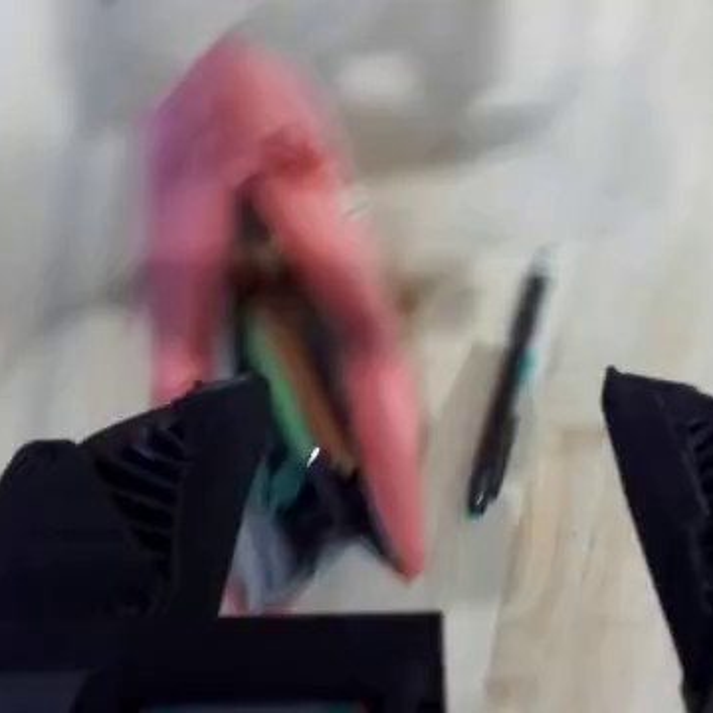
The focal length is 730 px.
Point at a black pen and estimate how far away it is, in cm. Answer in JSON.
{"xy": [500, 416], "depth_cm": 37.9}
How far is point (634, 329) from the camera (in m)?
0.39
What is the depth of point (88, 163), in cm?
32.1
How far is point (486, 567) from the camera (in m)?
0.40
